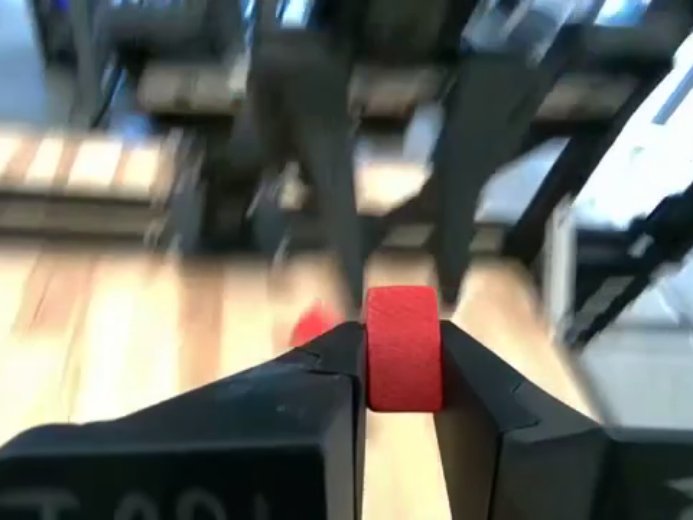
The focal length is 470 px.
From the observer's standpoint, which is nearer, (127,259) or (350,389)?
(350,389)

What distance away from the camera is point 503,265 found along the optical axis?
596 millimetres

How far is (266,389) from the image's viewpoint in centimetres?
7.2

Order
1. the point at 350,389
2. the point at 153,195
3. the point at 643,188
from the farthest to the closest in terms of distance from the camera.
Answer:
the point at 643,188
the point at 153,195
the point at 350,389

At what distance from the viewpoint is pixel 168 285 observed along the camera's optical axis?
45.8cm

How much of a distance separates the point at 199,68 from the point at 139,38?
0.021m

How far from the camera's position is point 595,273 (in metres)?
0.636

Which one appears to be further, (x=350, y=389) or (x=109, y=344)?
(x=109, y=344)

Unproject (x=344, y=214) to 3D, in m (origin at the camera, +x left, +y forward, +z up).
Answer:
(0.001, 0.150, 0.014)

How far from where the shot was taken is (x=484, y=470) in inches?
2.91

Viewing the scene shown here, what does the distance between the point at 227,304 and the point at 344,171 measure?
13.26 inches

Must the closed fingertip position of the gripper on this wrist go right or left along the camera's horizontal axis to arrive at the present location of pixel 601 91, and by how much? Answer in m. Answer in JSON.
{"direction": "right", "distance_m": 0.086}

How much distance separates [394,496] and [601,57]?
1.087 ft

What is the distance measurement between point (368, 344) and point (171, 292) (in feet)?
1.306

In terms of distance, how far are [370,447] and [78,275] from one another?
1.029 feet

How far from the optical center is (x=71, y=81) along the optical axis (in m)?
2.149

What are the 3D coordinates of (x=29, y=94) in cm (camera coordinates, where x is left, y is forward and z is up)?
(136.5, 201.3, 71.2)

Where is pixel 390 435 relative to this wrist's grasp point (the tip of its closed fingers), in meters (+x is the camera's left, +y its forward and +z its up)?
(-0.027, 0.291, -0.131)

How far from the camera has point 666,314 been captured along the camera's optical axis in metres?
1.948

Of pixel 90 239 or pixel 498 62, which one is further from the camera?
pixel 90 239

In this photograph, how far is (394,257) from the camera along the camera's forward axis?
0.559 metres

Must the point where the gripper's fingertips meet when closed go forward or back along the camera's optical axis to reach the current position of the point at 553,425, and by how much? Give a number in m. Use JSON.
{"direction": "back", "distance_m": 0.049}

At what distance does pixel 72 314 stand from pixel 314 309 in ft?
0.703

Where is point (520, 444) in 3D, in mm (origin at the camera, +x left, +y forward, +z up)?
(-23, 60, -24)

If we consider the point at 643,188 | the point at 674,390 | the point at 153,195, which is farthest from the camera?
the point at 643,188

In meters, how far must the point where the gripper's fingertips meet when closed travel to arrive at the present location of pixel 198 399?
0.054

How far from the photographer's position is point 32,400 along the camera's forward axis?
35.6 centimetres
